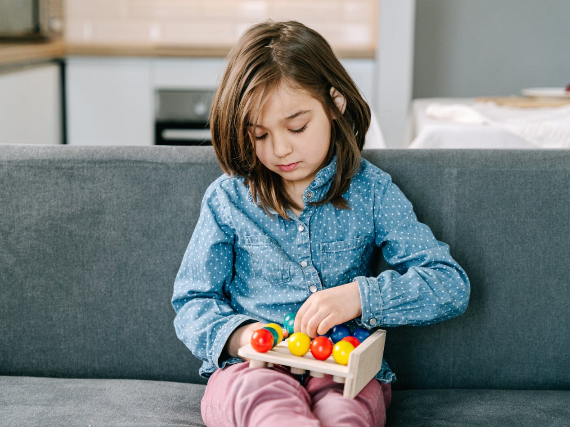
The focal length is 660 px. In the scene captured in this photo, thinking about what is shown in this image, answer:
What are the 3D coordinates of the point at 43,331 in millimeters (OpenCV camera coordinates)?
(-469, 230, 1288)

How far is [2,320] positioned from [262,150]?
63 cm

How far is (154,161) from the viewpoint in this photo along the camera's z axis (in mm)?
1275

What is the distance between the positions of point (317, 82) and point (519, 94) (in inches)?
133

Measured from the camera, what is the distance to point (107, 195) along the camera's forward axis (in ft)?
4.19

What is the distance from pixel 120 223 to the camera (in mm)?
1275

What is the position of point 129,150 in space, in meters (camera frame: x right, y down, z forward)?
(-0.30, -0.12, 1.29)

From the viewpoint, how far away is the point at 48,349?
4.23 ft

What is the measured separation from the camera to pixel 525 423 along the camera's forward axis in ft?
3.49

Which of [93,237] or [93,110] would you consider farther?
[93,110]

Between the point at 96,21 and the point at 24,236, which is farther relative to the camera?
the point at 96,21

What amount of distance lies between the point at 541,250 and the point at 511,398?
0.91ft

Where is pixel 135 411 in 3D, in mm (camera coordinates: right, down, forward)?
(-248, 327, 1094)

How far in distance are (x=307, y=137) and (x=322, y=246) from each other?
19cm

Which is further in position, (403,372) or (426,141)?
(426,141)

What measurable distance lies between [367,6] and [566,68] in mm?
1373

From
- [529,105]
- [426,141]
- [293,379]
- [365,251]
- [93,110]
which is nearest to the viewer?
[293,379]

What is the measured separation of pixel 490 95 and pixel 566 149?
3045 millimetres

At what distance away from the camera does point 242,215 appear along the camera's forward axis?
1.14m

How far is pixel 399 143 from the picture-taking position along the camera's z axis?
355 centimetres

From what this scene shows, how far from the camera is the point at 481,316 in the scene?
124cm

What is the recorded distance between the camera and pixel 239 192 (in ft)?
3.86

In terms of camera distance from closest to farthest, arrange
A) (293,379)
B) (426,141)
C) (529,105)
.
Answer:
(293,379) < (426,141) < (529,105)
